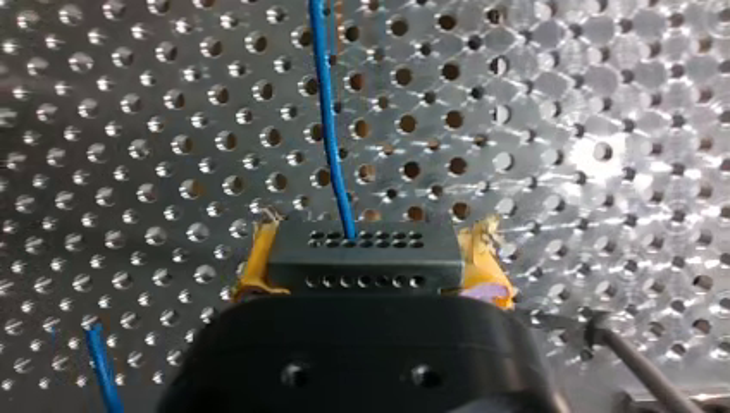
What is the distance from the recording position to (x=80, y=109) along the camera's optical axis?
0.768 ft

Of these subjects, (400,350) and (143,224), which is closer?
(400,350)

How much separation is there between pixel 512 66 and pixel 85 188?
200mm

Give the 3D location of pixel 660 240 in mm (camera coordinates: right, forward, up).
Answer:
(129, 225, -12)

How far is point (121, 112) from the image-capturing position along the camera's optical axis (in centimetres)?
23.3

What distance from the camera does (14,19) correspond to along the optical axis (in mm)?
229

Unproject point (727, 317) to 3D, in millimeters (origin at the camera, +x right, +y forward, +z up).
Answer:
(161, 228, -46)

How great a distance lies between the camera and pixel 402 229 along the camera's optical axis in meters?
0.122

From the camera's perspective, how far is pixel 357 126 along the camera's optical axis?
229 mm

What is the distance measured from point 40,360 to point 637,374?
10.99 inches

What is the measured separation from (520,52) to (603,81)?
0.036 meters

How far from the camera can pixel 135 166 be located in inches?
9.33

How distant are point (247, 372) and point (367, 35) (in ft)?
0.583

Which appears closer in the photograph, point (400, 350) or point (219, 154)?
point (400, 350)

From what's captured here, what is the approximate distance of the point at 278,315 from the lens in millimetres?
82

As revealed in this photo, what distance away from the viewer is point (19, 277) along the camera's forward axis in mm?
251

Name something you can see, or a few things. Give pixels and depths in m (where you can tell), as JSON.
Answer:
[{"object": "connector", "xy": [362, 241], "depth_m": 0.117}, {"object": "shiny perforated table", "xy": [560, 129], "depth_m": 0.220}, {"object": "blue cable", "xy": [331, 129]}]

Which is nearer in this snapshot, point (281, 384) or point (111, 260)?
point (281, 384)
